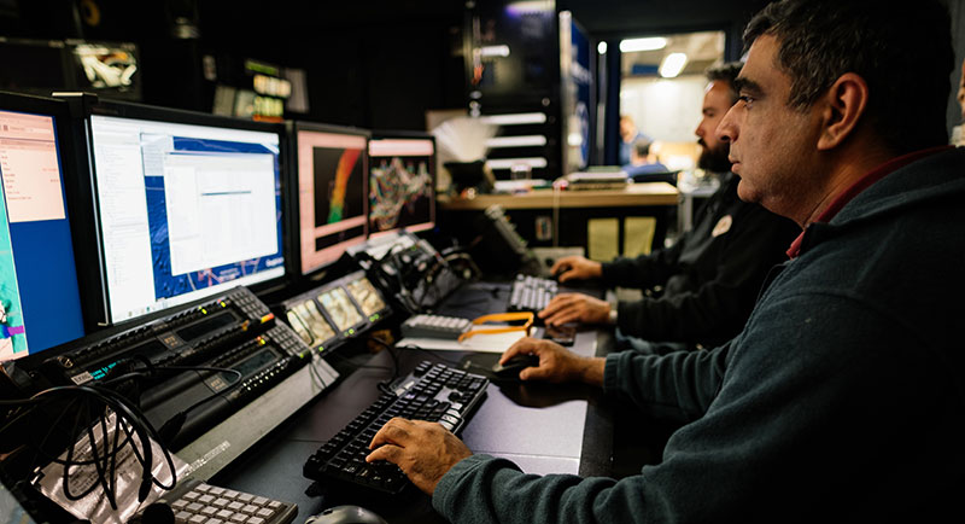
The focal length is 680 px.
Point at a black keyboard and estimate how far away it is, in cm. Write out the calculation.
Position in the image: (404, 402)
Opposite edges: (315, 479), (472, 373)
Size in the image = √((472 - 315)² + (479 - 373)²) = 189 px
Physical size ≈ 31.0 cm
Distance = focal length × physical size / size in the image = 680 × 31.0 / 189 = 111.5 cm
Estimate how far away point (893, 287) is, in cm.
71.3
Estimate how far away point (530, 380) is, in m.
1.310
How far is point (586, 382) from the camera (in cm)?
131.1
